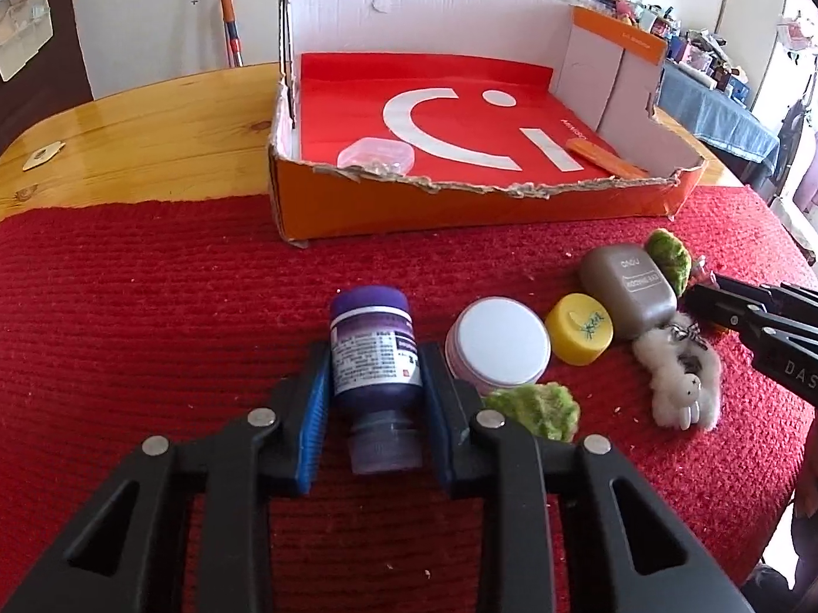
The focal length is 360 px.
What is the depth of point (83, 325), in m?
0.12
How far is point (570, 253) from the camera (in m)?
0.17
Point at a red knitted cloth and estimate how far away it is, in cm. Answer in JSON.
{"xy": [102, 328], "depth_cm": 12.2}
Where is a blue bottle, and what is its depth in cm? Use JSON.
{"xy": [376, 371], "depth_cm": 9.8}
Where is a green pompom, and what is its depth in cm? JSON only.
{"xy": [545, 410], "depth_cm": 9.2}
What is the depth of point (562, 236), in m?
0.18
